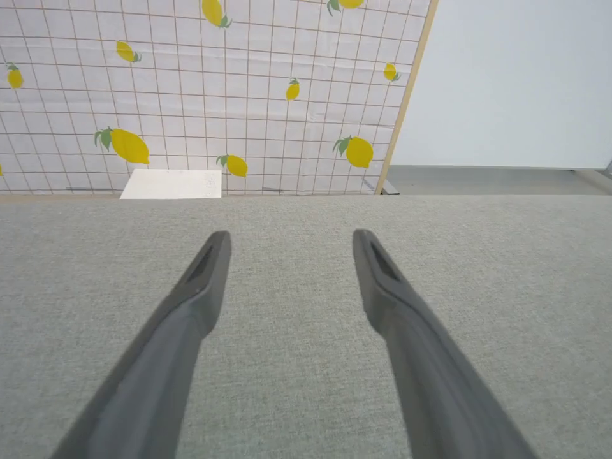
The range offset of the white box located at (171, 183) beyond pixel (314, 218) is forty-two centimetres.
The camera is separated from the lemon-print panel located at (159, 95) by sixty-six centimetres.
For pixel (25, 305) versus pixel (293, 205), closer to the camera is pixel (25, 305).
